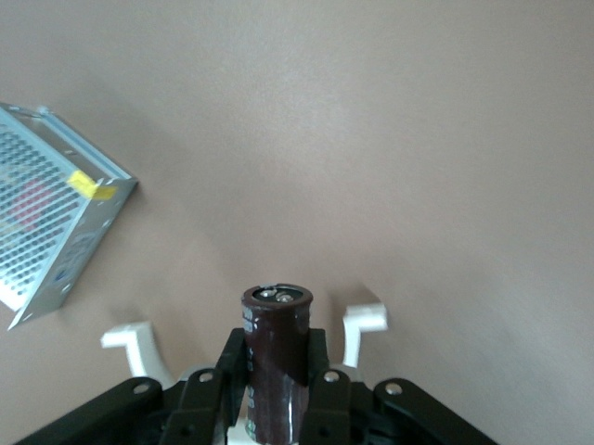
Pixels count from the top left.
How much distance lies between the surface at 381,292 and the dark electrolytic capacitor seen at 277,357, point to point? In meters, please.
0.119 m.

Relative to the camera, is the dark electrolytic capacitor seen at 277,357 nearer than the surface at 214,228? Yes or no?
Yes.

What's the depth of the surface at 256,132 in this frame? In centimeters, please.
24.4 cm.

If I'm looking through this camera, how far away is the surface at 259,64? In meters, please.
0.239 m.

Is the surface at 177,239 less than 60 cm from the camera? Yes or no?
Yes.

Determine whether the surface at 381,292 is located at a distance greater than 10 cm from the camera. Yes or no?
Yes.

